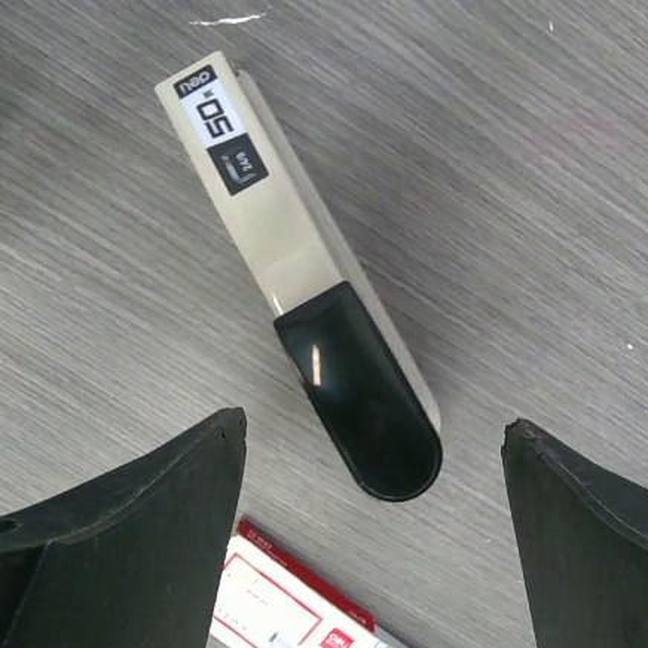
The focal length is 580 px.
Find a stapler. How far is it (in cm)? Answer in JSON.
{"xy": [369, 393], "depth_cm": 16.0}
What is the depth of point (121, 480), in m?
0.096
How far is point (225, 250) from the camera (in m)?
0.211
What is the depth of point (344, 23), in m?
0.200
